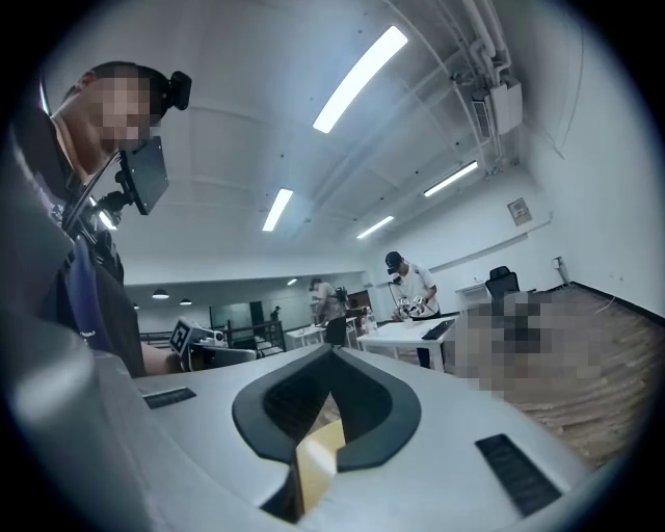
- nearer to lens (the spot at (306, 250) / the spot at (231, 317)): the spot at (306, 250)
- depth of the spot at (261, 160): 2.47 m
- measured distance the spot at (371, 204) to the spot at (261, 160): 3.02 m
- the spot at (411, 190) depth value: 3.35 m
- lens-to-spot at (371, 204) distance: 4.21 m
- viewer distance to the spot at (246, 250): 4.11 m
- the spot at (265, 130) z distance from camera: 1.95 m
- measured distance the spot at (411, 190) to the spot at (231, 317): 10.19 m
